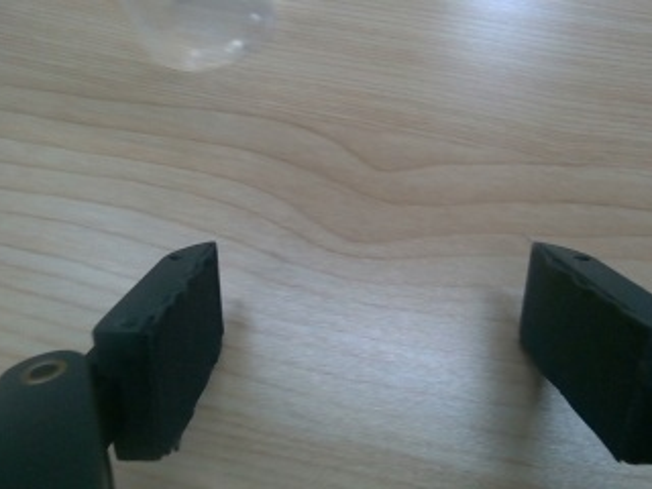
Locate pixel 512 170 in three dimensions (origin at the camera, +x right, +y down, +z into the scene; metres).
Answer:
(0.055, -0.022, 0.129)

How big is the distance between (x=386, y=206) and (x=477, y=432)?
2.41 inches

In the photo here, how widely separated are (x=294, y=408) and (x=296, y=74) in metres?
0.11

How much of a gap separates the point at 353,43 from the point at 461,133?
53 millimetres

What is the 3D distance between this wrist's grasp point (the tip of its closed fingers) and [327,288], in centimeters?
1.2

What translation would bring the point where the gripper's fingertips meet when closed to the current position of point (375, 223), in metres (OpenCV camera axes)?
(0.003, -0.012, 0.010)

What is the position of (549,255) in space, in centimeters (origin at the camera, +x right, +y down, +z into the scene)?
(4.2, 0.2, 8.3)

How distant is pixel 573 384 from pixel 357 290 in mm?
53

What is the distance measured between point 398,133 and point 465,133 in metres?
0.02

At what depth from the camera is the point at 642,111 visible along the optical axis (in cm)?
13.8

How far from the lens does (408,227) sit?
0.12 metres

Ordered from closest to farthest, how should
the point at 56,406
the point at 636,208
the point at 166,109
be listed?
the point at 56,406, the point at 636,208, the point at 166,109

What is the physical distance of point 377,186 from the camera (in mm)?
128

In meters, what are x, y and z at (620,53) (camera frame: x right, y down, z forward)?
(0.102, -0.066, 0.151)

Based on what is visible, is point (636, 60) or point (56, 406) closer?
point (56, 406)

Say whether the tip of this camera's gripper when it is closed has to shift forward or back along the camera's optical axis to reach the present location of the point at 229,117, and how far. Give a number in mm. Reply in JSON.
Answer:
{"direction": "forward", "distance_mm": 30}

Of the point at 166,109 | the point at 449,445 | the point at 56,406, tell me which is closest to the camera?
the point at 56,406

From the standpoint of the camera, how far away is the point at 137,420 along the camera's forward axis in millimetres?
66

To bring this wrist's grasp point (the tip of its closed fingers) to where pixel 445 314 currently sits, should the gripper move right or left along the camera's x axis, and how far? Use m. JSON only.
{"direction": "right", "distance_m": 0.019}

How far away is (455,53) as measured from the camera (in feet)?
0.50

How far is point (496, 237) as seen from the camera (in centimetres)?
11.9

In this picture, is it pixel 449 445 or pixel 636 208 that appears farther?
pixel 636 208

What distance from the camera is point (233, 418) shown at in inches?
3.90

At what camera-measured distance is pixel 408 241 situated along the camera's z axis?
0.12 m

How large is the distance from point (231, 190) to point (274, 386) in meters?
0.06

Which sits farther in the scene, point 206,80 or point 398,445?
point 206,80

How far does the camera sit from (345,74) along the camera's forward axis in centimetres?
15.0
